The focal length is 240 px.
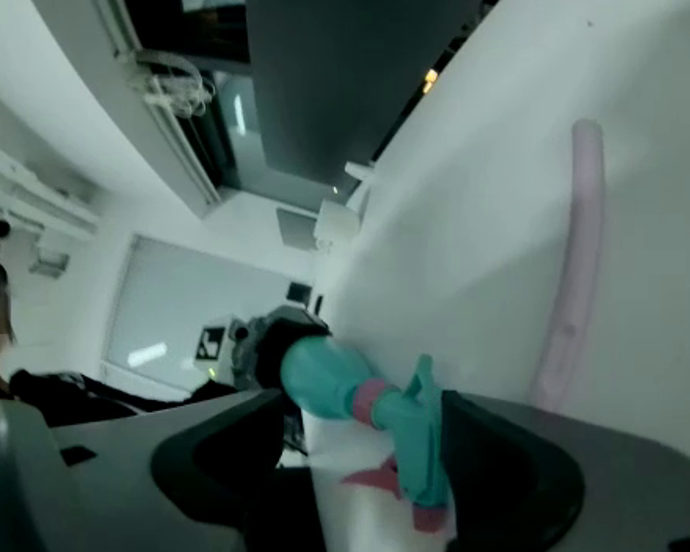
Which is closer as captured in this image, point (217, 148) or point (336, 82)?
point (336, 82)

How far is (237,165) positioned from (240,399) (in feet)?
6.316

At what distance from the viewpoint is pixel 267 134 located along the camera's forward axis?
1.424 feet

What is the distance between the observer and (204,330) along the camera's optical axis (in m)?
0.318

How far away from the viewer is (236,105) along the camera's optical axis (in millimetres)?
1086

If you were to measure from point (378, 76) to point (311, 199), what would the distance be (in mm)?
1701

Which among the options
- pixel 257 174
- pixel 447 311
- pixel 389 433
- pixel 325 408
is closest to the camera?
pixel 447 311

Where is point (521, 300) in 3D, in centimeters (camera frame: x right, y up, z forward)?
(7.7, -1.1, 8.8)

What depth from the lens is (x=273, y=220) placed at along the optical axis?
1.966m

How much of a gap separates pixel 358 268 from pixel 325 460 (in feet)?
0.958

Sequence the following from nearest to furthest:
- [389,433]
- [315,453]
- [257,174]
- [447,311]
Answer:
1. [447,311]
2. [389,433]
3. [315,453]
4. [257,174]

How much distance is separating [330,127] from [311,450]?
567mm

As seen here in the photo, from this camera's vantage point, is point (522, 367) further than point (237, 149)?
No

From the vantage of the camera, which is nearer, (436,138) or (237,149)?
(436,138)

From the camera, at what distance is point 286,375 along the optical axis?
9.14 inches

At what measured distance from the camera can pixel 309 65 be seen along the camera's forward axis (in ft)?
0.846

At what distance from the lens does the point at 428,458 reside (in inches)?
3.43

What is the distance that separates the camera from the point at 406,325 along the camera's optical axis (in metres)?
0.185

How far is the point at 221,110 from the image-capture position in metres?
1.129

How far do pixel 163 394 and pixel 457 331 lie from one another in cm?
232.3

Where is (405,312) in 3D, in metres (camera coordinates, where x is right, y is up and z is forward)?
(0.051, -0.031, 0.194)

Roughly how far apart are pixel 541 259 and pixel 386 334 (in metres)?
0.158

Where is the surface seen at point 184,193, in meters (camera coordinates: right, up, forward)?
(-1.080, 0.549, 1.400)
